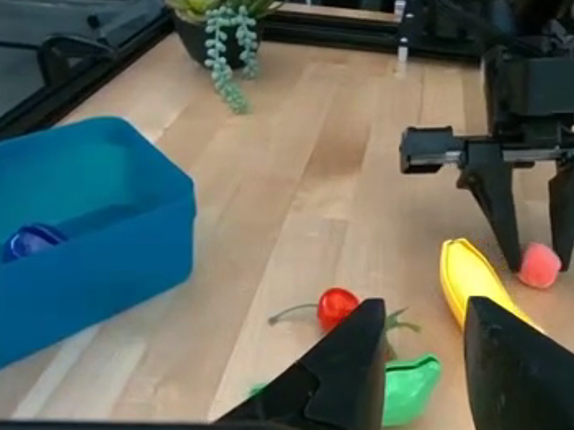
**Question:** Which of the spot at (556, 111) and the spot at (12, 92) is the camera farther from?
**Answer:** Ranking the spot at (556, 111) and the spot at (12, 92) by depth, the farther comes out as the spot at (12, 92).

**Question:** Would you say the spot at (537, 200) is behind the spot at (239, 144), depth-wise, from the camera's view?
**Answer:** No

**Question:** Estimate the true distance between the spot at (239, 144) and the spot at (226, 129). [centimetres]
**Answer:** Straight-line distance, the spot at (239, 144) to the spot at (226, 129): 3.2 cm.

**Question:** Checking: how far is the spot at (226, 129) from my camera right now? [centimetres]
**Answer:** The range from the camera to the spot at (226, 129) is 51.6 cm.

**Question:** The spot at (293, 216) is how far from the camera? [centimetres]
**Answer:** Seen from the camera, the spot at (293, 216) lies at a depth of 40.3 cm.

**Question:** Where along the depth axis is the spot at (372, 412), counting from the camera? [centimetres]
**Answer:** In camera coordinates, the spot at (372, 412) has a depth of 7.5 cm.

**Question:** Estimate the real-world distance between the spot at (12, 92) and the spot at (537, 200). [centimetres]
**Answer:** The estimated distance from the spot at (537, 200) to the spot at (12, 92) is 255.4 cm.

